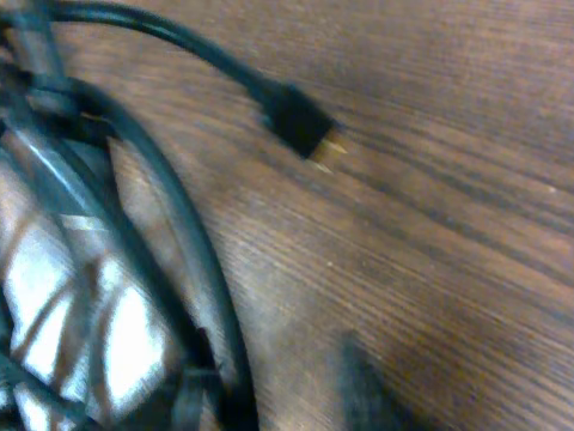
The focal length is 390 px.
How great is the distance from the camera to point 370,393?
6.4 cm

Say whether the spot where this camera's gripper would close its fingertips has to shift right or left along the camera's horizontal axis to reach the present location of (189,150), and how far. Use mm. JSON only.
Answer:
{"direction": "left", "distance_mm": 39}

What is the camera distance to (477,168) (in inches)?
4.72

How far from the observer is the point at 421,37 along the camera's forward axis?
0.14 m

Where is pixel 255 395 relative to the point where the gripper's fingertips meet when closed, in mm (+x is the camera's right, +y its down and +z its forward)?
(-7, 26, 34)

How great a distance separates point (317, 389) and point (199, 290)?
0.185 feet

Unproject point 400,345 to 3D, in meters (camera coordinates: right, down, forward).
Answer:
(0.033, 0.038, 0.116)

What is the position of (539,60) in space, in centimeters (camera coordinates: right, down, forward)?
(7.7, -4.7, 12.0)

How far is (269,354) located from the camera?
0.429 ft

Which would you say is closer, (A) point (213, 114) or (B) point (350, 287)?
(B) point (350, 287)

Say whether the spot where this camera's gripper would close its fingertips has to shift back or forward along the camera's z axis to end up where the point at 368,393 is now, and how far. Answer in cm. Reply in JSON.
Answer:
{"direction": "back", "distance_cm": 3.0}

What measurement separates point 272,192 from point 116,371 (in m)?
0.09

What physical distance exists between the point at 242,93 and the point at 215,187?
4.2cm

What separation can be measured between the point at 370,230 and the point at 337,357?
4.1 cm

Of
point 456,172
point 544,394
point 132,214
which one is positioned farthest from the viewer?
point 132,214

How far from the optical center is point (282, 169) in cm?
14.6

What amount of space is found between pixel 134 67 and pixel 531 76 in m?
0.17

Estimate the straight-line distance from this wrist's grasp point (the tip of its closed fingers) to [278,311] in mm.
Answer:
39

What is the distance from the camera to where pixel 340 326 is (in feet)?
0.41

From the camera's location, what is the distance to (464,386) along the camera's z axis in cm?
10.7

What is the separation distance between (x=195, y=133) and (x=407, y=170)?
3.57 inches

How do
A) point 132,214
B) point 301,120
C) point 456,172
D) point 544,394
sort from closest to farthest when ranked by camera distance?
1. point 544,394
2. point 456,172
3. point 301,120
4. point 132,214

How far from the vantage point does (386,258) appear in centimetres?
12.4

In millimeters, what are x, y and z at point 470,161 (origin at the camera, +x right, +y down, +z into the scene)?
(56, -17, 121)

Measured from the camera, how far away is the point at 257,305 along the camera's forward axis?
5.38 inches

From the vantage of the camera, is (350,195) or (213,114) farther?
(213,114)

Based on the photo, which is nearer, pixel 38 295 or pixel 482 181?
pixel 482 181
